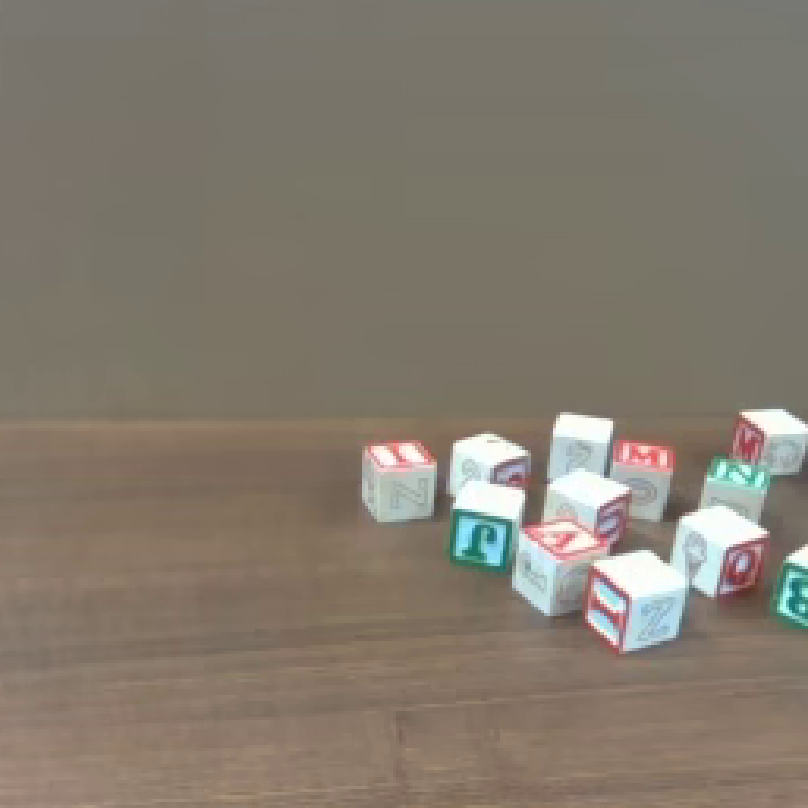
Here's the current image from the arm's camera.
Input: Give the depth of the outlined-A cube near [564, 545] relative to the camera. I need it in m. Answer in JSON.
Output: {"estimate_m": 0.450}
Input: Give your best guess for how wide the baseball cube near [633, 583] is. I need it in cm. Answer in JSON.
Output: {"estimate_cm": 3.9}
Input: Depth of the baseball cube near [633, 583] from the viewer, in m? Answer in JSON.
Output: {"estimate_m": 0.424}
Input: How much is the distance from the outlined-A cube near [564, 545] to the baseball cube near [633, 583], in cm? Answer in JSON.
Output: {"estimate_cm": 3.9}
